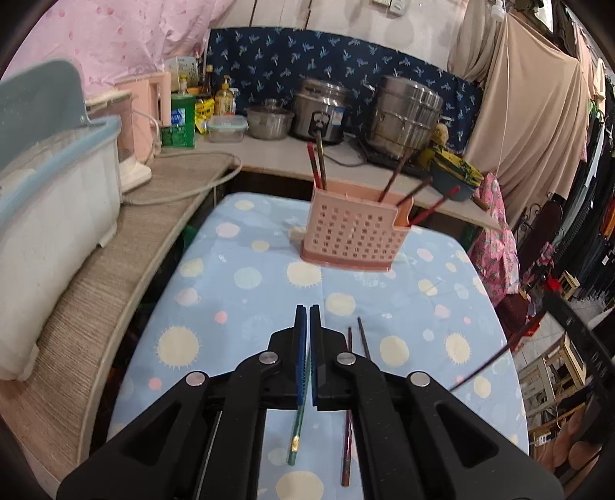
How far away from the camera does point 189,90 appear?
29.90 inches

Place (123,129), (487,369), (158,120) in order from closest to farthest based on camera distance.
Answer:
(487,369) → (123,129) → (158,120)

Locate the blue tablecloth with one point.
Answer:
(238,292)

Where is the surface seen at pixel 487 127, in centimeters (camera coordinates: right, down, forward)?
(93.2, -63.2, 84.1)

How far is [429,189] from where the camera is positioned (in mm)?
813

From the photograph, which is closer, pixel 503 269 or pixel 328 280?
pixel 328 280

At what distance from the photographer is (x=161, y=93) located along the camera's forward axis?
41.0cm

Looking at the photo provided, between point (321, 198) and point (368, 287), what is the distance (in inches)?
7.19

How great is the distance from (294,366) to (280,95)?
1.23m

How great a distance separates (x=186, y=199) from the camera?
0.41 m

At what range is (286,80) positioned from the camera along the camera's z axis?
93.4 centimetres

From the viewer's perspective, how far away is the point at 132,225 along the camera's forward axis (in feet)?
1.07

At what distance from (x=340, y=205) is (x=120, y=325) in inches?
13.86

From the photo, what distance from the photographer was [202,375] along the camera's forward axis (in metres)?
0.07

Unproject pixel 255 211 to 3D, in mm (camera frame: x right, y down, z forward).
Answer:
(-120, -86, 529)

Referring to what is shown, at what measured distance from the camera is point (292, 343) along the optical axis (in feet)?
0.30

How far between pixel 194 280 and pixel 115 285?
0.453ft

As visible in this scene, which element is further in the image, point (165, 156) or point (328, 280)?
point (165, 156)

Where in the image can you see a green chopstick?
[297,439]
